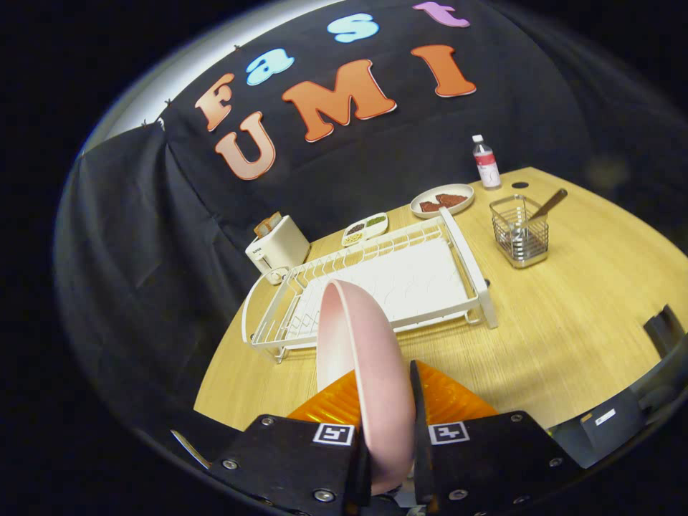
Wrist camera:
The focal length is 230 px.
What's the depth of the pink plate at (362, 358) in this frame? Report lengths in inches. Digits only.
3.7
Please tell me the depth of the white dish rack at (384, 280) as seen from the camera. Report lengths in inches. Digits only.
18.6
What is the depth value of the spoon at (546, 206)? Report lengths in inches. Digits only.
8.5
How far does the camera sit from the spot at pixel (545, 317)? Report lengths in inches. Digits only.
7.9
